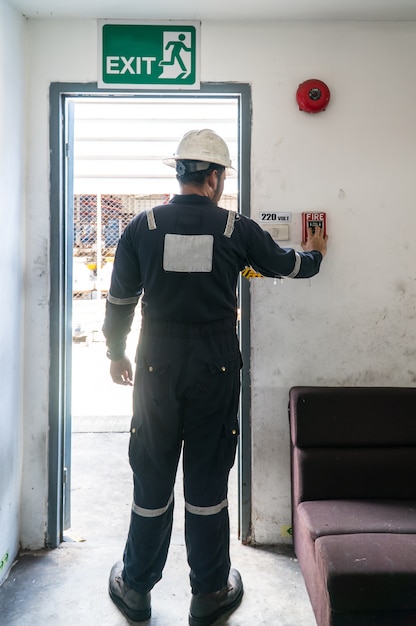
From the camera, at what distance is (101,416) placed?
4.88 metres

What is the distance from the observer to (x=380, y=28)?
2447 millimetres

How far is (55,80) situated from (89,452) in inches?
103

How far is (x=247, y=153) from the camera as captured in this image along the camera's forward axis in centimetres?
247

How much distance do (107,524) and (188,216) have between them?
1.81m

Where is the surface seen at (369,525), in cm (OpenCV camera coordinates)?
(60, 79, 190)

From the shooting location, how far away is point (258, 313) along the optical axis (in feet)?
8.23

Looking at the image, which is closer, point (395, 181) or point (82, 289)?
point (395, 181)

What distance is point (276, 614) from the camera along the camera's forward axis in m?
2.01

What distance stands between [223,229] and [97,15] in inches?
53.0

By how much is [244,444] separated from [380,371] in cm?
76

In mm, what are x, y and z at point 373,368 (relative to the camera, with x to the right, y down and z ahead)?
(818, 274, 2518)

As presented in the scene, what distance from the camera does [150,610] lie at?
2016 mm

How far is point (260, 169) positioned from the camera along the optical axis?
2.47 metres

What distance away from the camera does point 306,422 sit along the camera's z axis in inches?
89.1

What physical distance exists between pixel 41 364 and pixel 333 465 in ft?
4.76

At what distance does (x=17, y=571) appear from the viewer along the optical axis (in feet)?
7.58

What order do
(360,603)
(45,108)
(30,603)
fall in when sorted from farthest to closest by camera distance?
(45,108), (30,603), (360,603)

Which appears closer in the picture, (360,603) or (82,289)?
(360,603)

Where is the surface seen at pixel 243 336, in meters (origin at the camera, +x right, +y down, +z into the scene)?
(0.17, 0.12, 2.50)

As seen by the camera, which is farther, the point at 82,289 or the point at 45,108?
the point at 82,289

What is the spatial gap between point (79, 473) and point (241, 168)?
2.33m

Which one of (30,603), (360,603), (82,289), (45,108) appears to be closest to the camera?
(360,603)
